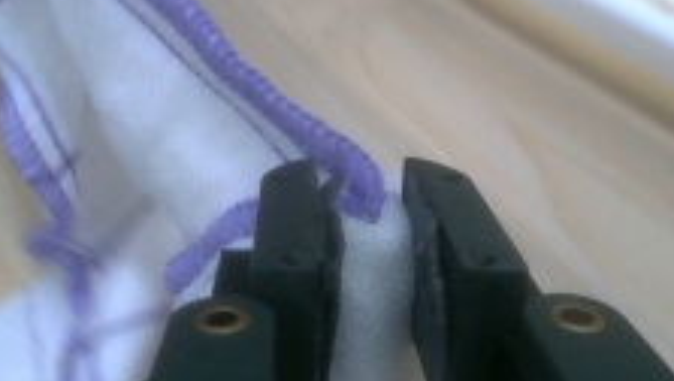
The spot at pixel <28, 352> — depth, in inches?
7.0
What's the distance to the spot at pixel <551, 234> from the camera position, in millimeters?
189
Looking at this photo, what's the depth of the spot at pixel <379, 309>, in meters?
0.090
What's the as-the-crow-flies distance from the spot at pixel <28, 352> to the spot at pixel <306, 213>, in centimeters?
13.0
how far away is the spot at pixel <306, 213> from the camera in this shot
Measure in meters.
0.087
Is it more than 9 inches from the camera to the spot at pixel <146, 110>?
no
